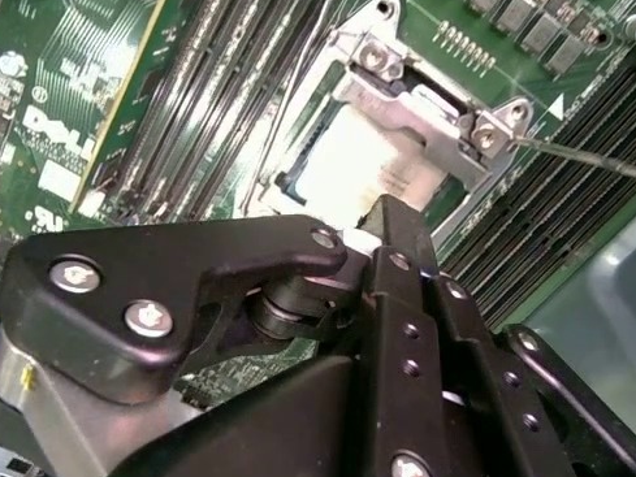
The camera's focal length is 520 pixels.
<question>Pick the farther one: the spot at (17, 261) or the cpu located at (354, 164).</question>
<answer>the cpu located at (354, 164)</answer>
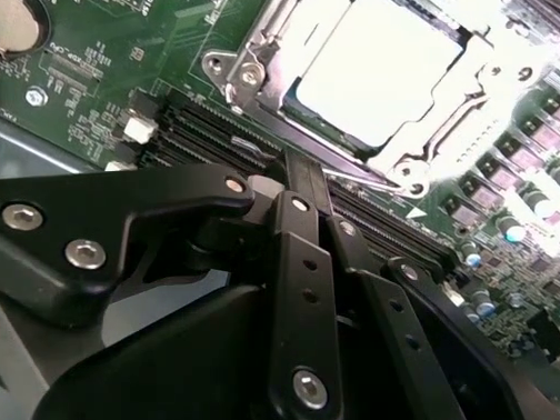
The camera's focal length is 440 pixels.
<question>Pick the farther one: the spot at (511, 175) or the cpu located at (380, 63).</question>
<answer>the spot at (511, 175)</answer>
